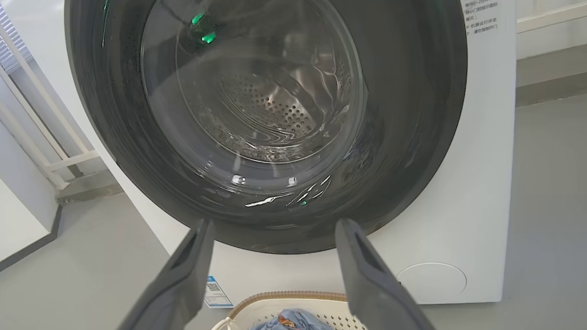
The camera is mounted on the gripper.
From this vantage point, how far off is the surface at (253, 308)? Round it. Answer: The depth is 19in.
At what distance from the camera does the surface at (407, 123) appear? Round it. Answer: Maybe 13in.
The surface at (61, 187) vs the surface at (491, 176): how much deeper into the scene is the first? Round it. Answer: 48in, approximately.
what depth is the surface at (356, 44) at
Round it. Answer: 12in, roughly.
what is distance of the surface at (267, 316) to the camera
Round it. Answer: Around 20in.
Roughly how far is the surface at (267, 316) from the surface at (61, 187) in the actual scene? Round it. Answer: Around 66in, point to point.
